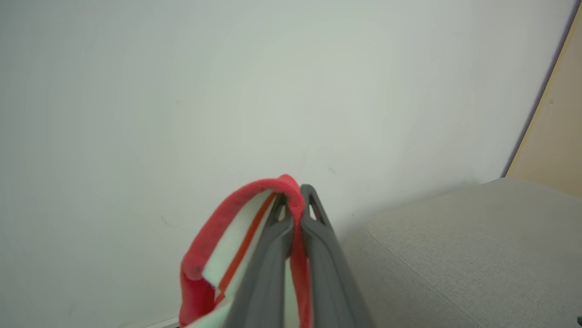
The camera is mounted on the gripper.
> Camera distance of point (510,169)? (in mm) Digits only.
1159
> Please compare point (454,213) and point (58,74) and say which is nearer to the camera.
point (58,74)
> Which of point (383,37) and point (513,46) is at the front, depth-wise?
point (383,37)
